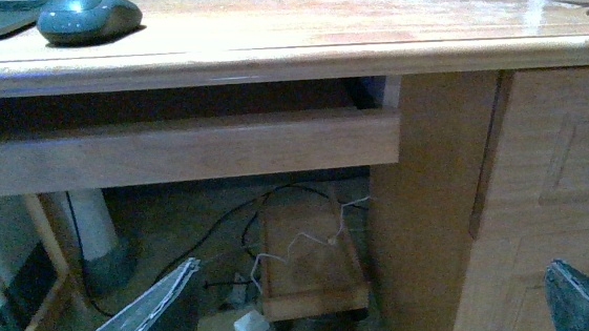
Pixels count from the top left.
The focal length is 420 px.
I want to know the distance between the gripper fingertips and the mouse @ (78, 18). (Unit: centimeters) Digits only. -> 33.6
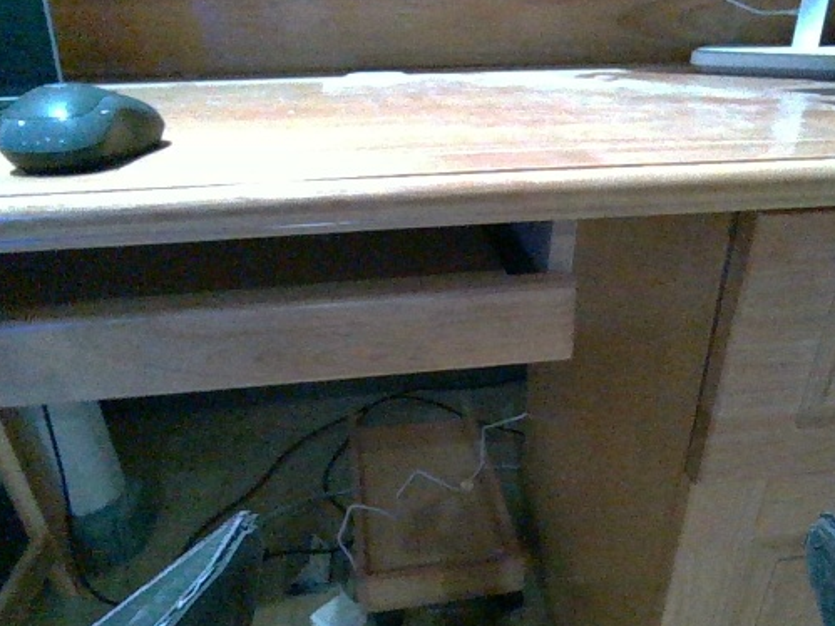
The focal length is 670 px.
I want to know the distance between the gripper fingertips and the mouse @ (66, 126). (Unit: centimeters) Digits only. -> 33.6
